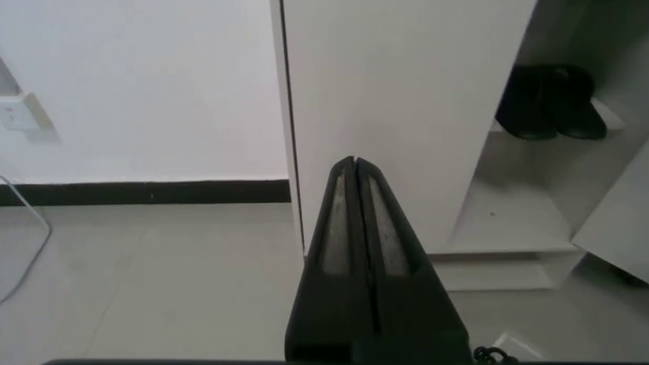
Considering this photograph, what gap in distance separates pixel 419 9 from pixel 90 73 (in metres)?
0.582

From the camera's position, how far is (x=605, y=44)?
506mm

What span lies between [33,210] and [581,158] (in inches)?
43.17

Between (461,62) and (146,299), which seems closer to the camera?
(461,62)

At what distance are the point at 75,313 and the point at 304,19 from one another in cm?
66.0

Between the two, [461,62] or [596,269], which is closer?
[461,62]

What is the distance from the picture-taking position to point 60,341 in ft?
1.951

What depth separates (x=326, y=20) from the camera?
309mm

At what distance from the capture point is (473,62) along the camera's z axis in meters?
0.342

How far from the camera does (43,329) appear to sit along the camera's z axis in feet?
2.004

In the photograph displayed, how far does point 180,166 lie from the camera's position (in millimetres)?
751

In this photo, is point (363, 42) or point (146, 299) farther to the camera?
point (146, 299)

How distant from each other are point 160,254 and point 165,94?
1.060 feet

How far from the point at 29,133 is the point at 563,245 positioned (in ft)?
3.275

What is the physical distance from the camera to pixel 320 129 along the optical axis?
38.6 cm

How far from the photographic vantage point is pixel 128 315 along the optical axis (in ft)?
2.053

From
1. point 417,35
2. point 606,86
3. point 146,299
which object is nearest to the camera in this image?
point 417,35

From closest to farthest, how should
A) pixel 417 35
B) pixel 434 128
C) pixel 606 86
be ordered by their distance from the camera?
pixel 417 35 → pixel 434 128 → pixel 606 86

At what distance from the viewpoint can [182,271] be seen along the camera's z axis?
687 mm

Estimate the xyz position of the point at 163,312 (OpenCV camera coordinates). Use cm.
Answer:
(-29.0, 23.5, 62.8)

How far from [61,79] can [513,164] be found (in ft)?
2.835

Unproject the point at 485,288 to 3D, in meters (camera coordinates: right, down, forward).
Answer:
(0.300, 0.198, 0.644)

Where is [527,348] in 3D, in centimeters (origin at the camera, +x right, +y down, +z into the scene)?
(34.0, 27.8, 57.6)
